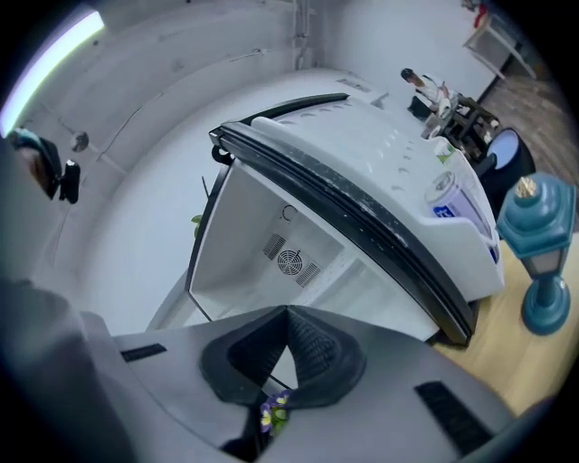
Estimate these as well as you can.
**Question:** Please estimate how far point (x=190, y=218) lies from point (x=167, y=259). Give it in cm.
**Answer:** 32.1

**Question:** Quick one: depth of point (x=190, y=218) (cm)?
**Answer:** 80.0

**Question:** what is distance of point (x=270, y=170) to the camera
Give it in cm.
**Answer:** 13.4

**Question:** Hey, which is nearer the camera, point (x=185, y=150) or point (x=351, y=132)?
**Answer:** point (x=351, y=132)

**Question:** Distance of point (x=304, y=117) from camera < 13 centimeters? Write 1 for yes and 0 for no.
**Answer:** 0

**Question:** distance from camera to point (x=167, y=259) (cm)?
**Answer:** 73.5

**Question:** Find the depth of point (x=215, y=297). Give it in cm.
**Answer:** 35.6

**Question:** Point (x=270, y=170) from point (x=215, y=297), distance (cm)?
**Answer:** 39.1

